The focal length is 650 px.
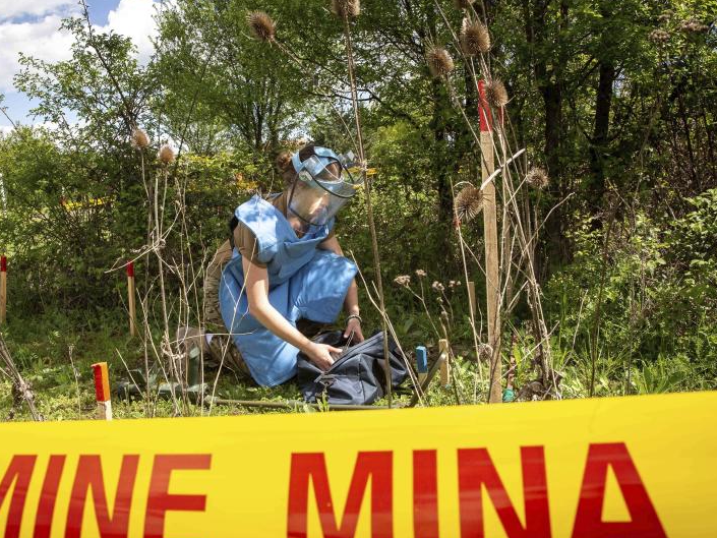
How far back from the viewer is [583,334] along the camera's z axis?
412 centimetres

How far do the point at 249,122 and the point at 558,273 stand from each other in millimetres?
8919

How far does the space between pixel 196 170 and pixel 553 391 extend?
4.52m

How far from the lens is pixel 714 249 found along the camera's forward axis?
3.83 m

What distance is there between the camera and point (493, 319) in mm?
1921

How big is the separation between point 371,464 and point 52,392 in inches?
134

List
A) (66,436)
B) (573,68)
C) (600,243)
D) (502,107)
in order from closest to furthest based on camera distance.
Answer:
(66,436)
(502,107)
(600,243)
(573,68)

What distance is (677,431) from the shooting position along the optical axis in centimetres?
111

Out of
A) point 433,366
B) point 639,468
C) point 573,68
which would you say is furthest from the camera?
point 573,68

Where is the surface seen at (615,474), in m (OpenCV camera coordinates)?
(0.41, 0.33, 1.08)

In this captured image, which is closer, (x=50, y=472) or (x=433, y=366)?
(x=50, y=472)

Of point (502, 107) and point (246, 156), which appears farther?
point (246, 156)

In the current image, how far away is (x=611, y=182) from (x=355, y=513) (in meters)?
4.66

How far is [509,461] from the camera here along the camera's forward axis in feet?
3.65

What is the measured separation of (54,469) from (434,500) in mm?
726

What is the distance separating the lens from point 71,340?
16.7 feet

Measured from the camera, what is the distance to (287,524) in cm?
111

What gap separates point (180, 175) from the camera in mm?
6067

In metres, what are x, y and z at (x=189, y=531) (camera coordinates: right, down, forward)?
(-0.30, 0.46, 1.13)

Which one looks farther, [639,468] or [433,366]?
[433,366]

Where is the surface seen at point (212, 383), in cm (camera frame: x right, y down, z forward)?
(-88, 69, 384)

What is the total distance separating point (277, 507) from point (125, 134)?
17.9 feet

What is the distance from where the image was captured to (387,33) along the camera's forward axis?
5.85 metres
